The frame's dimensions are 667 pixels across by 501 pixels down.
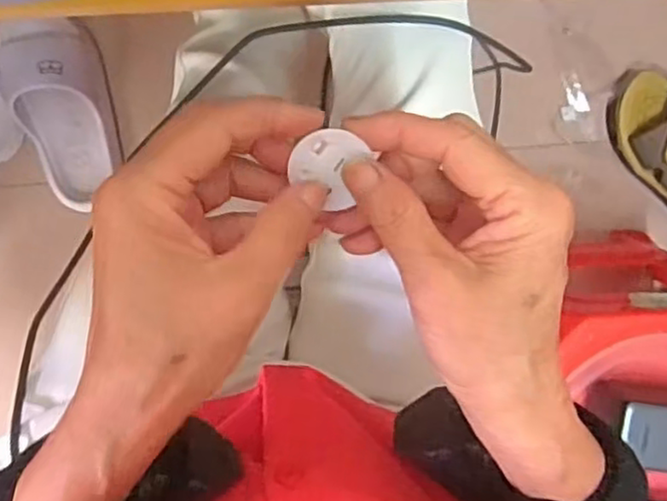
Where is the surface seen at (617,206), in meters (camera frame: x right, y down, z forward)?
(0.359, -0.059, 0.865)

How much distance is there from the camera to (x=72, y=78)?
2.303 ft

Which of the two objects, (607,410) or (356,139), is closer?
(356,139)

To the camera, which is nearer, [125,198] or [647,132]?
[125,198]

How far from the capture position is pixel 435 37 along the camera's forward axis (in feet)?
1.438

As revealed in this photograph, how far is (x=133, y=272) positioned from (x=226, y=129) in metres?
0.056

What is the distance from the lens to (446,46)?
17.50 inches

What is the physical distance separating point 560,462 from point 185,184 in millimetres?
163

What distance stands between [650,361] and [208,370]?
485 mm

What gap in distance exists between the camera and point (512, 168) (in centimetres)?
23.3

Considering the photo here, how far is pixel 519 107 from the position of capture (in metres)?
0.823

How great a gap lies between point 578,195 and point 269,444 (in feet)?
2.107

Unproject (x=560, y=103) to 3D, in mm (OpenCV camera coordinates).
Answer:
(281, -185, 831)

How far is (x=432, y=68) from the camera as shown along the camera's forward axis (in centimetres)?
44.0

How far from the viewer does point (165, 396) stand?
8.64 inches

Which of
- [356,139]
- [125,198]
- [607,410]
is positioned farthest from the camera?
[607,410]

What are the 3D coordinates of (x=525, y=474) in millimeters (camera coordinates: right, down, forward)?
(70, 80, 259)

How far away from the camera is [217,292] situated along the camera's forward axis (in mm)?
218

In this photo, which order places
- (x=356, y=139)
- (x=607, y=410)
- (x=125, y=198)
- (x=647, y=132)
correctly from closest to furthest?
(x=125, y=198) → (x=356, y=139) → (x=607, y=410) → (x=647, y=132)

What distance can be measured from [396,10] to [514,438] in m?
0.314

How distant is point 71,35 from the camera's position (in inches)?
27.88

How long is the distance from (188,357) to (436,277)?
0.282ft
